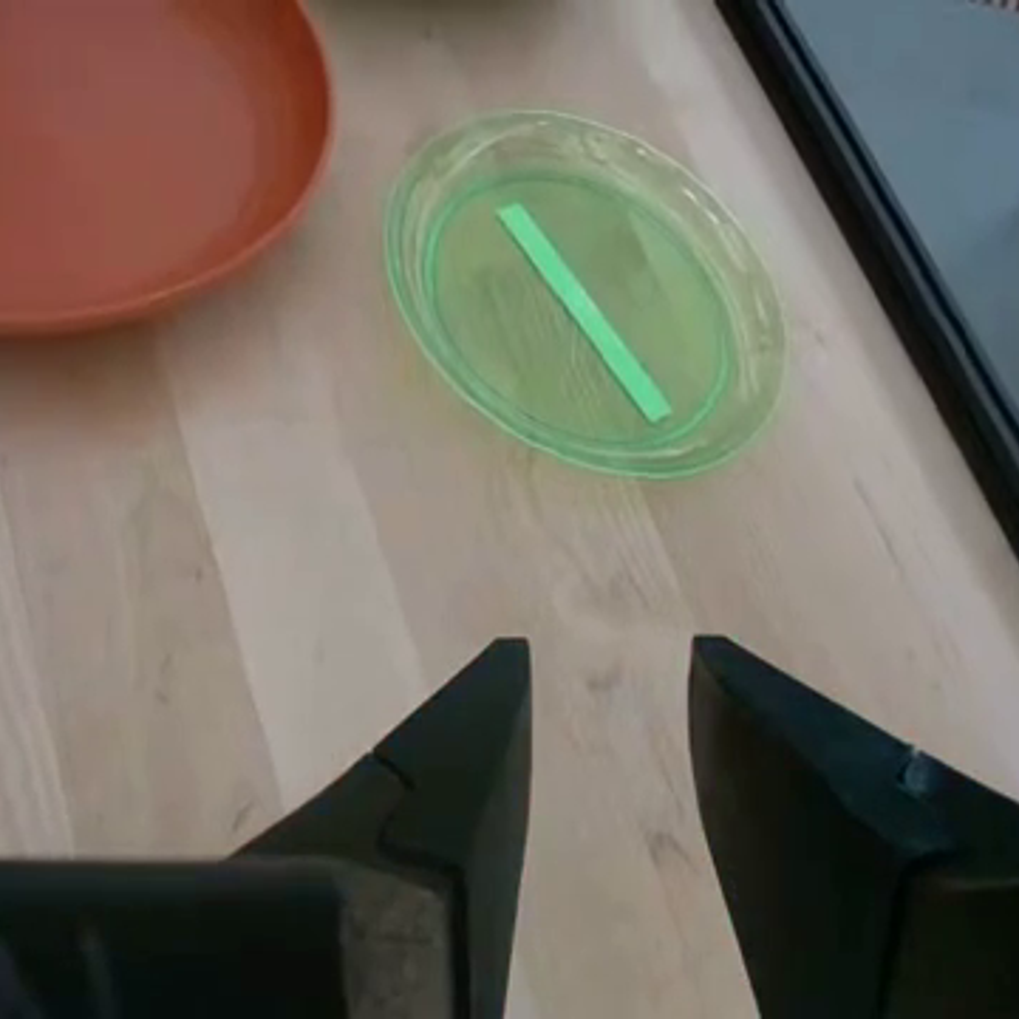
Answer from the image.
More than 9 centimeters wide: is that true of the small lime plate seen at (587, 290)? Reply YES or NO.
YES

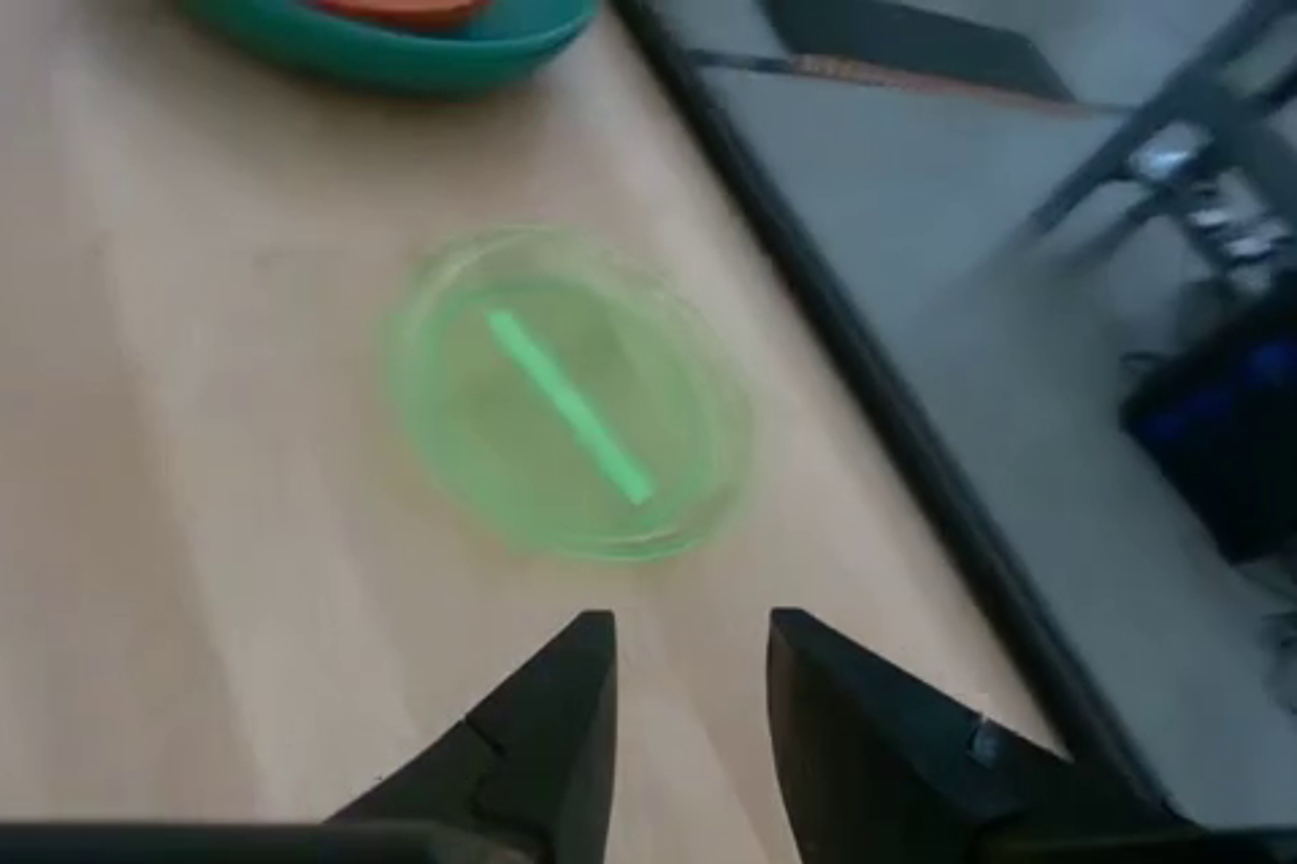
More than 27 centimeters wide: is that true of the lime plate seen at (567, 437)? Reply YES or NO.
NO

